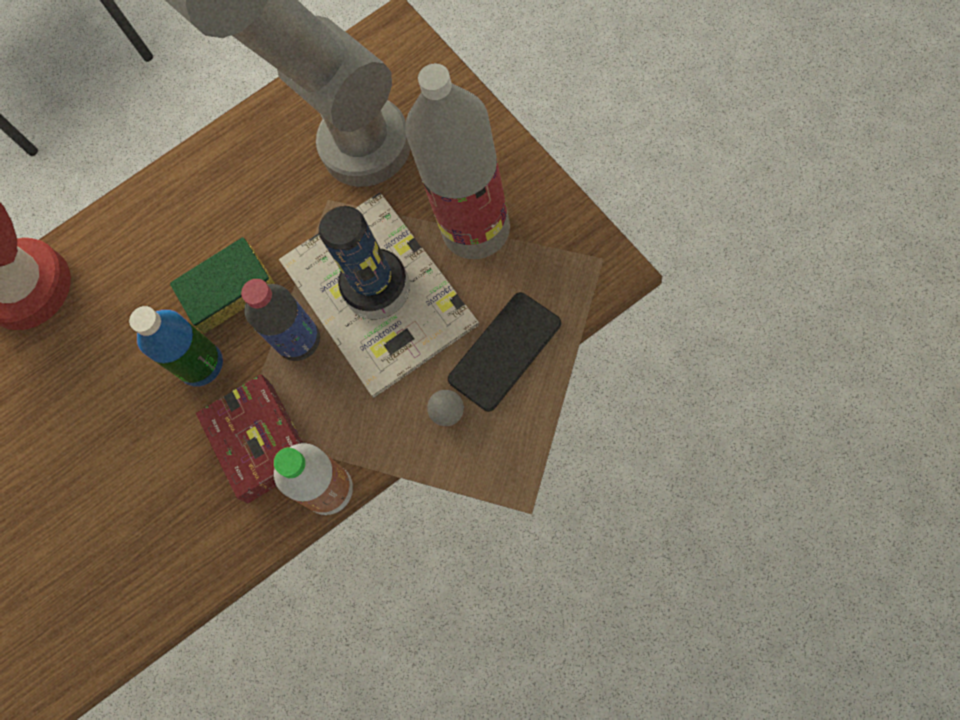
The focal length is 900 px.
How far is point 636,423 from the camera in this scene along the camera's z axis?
186.8 cm

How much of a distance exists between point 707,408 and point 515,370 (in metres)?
0.896

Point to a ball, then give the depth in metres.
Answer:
(445,408), 1.037 metres

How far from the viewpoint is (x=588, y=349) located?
1934 mm

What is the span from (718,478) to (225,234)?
3.596 ft

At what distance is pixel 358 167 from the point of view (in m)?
1.169

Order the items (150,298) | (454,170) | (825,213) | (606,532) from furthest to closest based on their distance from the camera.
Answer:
1. (825,213)
2. (606,532)
3. (150,298)
4. (454,170)

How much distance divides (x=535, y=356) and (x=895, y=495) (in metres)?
1.039

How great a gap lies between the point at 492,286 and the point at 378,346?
16.0cm

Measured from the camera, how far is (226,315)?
1149 millimetres

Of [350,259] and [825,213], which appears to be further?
[825,213]

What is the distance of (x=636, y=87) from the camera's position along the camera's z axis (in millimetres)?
2135

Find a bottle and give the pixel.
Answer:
[312,479]

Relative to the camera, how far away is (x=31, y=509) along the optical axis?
110.7 cm

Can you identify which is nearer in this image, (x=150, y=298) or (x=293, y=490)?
(x=293, y=490)

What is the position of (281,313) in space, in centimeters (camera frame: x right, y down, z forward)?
(-22.5, -5.3, 102.1)

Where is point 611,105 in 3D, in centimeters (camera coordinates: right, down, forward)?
(31.0, -60.0, 212.7)

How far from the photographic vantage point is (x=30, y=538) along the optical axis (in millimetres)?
1094

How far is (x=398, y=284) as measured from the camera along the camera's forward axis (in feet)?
3.587
